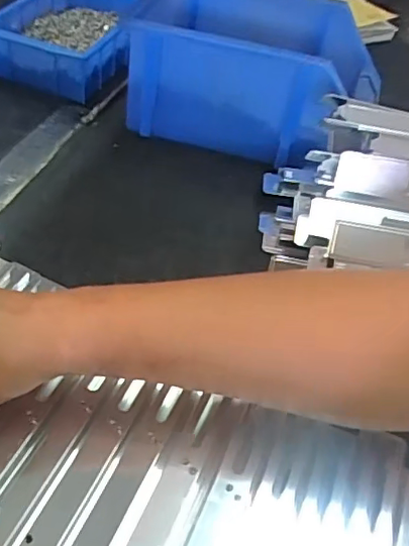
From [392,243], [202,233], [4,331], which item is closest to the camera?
[4,331]

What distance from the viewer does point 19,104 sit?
57.9 cm

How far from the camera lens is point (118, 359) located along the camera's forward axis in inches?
11.52

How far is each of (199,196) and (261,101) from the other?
0.102 metres

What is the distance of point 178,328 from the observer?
294 mm

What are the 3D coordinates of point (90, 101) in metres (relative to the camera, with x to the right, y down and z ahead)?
(-0.126, -0.188, 0.608)

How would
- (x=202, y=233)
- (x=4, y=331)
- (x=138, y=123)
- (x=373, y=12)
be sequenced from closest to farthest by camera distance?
(x=4, y=331) < (x=202, y=233) < (x=138, y=123) < (x=373, y=12)

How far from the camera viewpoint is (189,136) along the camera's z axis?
22.37 inches

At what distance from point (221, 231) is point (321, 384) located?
0.220 m

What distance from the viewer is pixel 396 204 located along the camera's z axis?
1.401ft

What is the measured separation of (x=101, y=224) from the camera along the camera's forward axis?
1.538ft

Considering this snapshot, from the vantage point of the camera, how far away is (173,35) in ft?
1.617

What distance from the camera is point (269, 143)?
552 millimetres

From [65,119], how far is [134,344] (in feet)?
1.178

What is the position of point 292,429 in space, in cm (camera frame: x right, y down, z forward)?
(5.1, 9.3, 33.8)

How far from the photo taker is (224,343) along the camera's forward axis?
0.295m

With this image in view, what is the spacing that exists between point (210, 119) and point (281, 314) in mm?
307

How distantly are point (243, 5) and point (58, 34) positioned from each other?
218 millimetres

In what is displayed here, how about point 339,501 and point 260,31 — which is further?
point 260,31

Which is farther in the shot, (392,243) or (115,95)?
(115,95)

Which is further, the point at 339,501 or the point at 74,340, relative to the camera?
the point at 339,501

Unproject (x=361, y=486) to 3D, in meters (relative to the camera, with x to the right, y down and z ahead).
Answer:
(0.087, 0.121, 0.325)

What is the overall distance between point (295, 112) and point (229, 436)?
0.315m
